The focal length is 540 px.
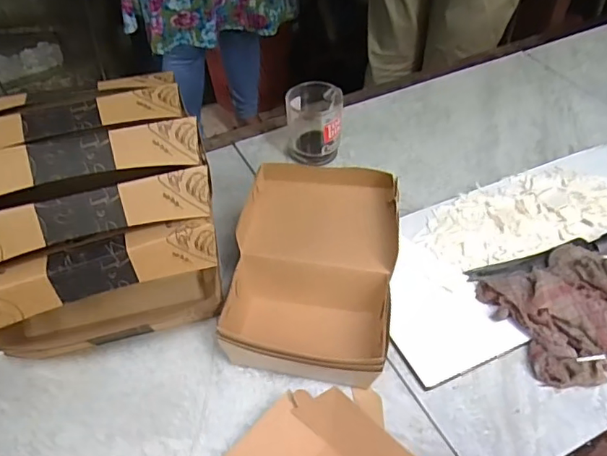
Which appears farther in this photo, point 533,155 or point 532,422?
point 533,155

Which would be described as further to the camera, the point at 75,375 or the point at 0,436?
the point at 75,375

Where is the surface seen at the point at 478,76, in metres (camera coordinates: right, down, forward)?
(0.259, -0.225, 0.809)

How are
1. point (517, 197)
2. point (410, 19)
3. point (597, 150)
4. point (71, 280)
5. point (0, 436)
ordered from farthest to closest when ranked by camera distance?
point (410, 19) → point (597, 150) → point (517, 197) → point (0, 436) → point (71, 280)

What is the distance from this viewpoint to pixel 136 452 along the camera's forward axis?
1.428ft

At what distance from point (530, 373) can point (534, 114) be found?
0.410 metres

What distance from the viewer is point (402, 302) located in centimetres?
52.0

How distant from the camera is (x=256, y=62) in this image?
1.474m

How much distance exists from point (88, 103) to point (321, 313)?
0.891 ft

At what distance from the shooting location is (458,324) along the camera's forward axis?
1.669 feet

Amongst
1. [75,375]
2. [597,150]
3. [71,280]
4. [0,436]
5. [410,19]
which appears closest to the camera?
[71,280]

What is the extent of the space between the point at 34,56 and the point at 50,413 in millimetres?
1546

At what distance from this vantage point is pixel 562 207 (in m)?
0.593

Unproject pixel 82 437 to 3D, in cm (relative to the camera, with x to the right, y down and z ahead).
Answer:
(-18.6, 17.6, 44.4)

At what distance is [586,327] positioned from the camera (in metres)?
0.476

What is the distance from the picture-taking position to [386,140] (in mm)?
707

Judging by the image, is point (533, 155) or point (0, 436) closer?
point (0, 436)

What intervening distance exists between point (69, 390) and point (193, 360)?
0.112m

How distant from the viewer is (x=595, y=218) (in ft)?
1.925

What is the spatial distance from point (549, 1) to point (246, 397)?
33.10 inches

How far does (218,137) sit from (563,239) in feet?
1.397

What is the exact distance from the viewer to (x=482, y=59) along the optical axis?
855mm

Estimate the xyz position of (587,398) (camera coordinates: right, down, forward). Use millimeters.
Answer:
(240, 144, 465)
